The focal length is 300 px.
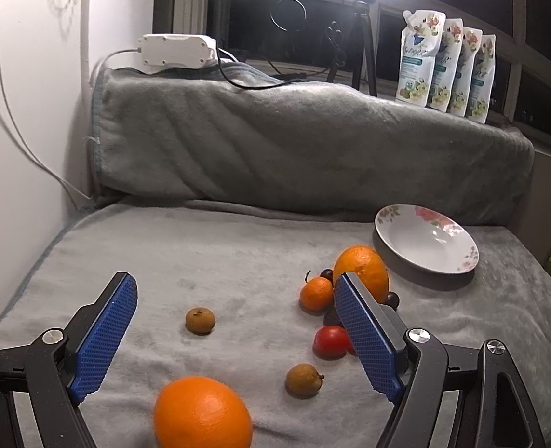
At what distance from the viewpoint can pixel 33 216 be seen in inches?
11.07

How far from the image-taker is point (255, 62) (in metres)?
1.033

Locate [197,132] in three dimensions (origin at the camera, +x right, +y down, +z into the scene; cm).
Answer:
(-10.8, -12.8, 38.9)

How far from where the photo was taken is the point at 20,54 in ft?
0.633

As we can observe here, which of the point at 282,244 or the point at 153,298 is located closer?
the point at 153,298

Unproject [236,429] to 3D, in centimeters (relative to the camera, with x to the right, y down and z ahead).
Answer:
(-1.9, 12.5, 14.7)

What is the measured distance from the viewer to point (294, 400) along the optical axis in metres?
0.215

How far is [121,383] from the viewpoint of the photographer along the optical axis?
197 mm

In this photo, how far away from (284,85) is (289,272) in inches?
10.07

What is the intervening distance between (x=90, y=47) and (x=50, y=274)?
0.338 meters

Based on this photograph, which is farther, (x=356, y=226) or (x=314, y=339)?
(x=356, y=226)

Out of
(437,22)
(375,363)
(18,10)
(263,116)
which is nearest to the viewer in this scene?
(375,363)

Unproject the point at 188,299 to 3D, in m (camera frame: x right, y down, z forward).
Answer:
(-0.090, 0.082, 0.297)

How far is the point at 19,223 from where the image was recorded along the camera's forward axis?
25.2cm

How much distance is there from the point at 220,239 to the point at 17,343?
28.5 centimetres

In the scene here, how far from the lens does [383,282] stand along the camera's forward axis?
0.930ft

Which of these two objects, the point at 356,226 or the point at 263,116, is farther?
the point at 356,226

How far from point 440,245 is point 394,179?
0.441ft

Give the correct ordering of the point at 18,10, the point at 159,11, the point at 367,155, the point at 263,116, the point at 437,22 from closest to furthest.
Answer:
the point at 18,10
the point at 263,116
the point at 367,155
the point at 437,22
the point at 159,11

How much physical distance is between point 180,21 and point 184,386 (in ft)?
3.672

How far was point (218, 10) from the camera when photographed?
0.920m

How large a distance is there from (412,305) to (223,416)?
0.263 m

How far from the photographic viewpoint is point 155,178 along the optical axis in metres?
0.416
